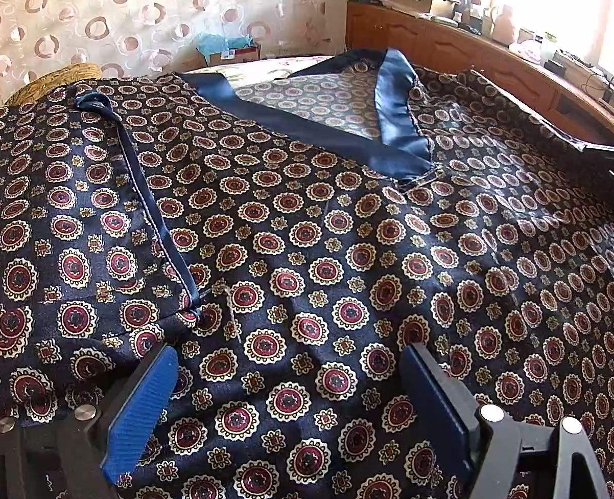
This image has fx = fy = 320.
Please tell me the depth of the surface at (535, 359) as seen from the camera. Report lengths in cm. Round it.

The depth is 11 cm.

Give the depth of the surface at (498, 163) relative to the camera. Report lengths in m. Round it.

Somewhere near 0.21 m.

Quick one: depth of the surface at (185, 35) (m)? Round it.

The surface at (185, 35) sits about 1.36 m away.

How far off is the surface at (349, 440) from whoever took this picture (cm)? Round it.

It's about 10 cm away.

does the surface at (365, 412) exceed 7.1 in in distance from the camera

Nope

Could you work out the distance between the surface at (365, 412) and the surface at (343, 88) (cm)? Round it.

Estimated: 27 cm.

